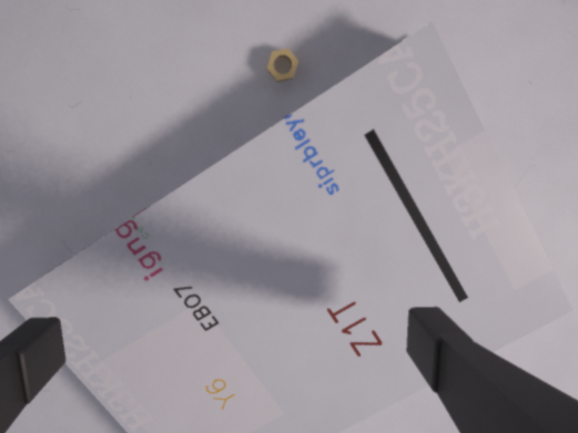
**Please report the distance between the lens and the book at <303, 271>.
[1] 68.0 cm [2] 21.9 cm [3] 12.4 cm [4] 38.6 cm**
[3] 12.4 cm

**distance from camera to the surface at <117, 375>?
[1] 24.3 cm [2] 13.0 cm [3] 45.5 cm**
[2] 13.0 cm

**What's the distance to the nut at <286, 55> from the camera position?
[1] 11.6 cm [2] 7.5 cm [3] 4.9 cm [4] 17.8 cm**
[1] 11.6 cm

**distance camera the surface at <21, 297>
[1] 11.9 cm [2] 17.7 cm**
[1] 11.9 cm

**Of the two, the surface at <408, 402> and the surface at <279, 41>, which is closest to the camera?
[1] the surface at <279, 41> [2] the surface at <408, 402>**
[1] the surface at <279, 41>

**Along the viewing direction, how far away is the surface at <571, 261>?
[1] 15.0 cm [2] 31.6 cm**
[1] 15.0 cm

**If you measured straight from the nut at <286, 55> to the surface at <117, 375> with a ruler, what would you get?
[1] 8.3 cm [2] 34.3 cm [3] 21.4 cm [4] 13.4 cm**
[4] 13.4 cm

